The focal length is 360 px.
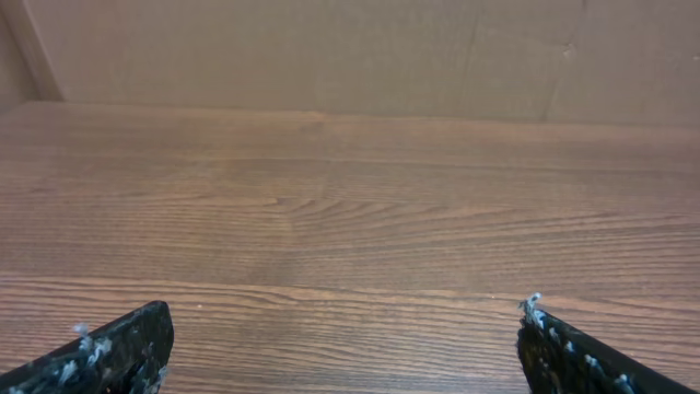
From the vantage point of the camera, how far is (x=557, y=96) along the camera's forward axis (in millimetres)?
577

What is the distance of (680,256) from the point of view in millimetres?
335

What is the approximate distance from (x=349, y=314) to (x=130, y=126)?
469 mm

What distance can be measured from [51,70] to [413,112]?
606mm

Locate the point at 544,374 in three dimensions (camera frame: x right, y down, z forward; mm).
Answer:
(46, 42, 84)

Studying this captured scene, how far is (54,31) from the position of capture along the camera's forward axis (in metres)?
0.55

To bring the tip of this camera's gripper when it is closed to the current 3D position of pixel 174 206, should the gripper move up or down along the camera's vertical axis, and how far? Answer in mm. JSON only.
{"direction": "up", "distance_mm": 25}

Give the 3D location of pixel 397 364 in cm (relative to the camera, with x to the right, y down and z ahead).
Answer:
(3.1, 11.3, 24.0)

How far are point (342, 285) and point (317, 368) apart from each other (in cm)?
7.4

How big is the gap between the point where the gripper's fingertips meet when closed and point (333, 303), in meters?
0.19

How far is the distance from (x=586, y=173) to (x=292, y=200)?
0.38 meters

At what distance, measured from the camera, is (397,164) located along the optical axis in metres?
0.46

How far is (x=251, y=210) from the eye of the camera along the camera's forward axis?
0.37 m

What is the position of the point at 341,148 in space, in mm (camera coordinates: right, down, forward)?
(-13, -68, 493)

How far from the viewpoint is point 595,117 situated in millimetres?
595

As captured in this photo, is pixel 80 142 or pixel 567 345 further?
pixel 80 142

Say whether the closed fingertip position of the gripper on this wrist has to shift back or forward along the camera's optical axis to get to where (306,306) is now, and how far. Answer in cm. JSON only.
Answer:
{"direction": "forward", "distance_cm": 18.1}

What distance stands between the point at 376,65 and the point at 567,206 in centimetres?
34.0

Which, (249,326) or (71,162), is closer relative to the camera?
(249,326)

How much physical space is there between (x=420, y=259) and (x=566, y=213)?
0.612ft

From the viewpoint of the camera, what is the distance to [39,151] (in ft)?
1.53

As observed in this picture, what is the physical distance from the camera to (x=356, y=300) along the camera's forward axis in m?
0.28

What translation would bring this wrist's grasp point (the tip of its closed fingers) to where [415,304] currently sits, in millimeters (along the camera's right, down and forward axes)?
(51, 51, 186)

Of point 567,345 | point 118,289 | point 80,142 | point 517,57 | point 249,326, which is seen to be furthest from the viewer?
point 517,57

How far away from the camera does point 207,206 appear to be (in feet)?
1.24

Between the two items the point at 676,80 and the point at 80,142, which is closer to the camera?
the point at 80,142

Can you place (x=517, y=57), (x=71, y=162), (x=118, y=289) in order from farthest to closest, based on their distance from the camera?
(x=517, y=57) > (x=71, y=162) > (x=118, y=289)
